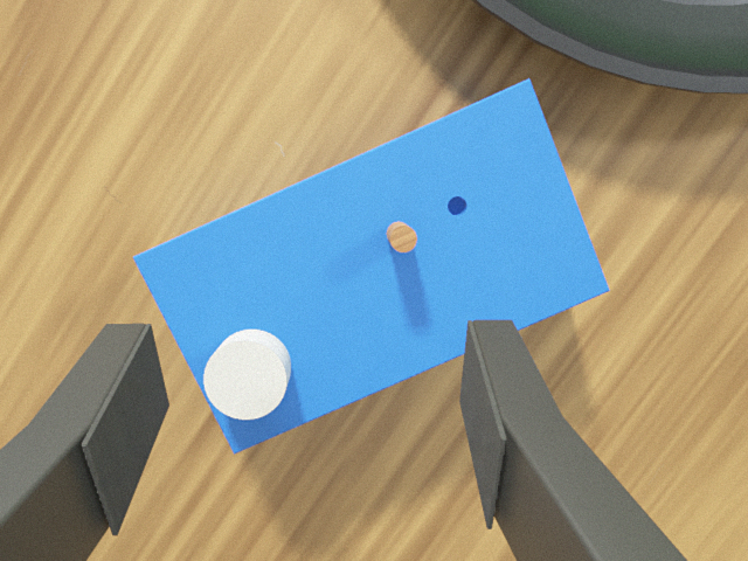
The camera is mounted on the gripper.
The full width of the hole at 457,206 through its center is 5 millimetres.
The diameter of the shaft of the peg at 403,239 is 7 millimetres.
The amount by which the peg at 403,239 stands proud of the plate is 17 millimetres.
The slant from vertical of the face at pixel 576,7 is 70°.
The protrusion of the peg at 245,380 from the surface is 12 millimetres.
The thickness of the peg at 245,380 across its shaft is 22 millimetres.
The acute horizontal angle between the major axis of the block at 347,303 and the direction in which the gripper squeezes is 23°.
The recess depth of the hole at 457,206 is 4 millimetres.
